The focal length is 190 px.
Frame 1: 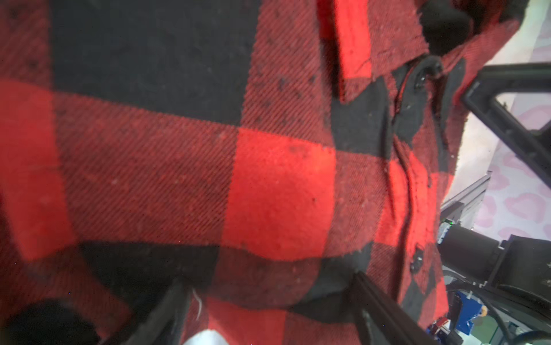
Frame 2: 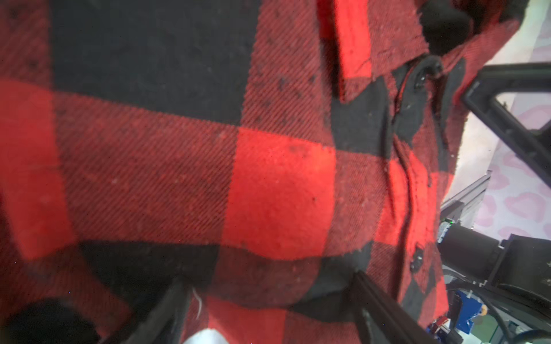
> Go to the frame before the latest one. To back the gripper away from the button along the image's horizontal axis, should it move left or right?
left
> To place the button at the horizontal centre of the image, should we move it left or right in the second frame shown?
left
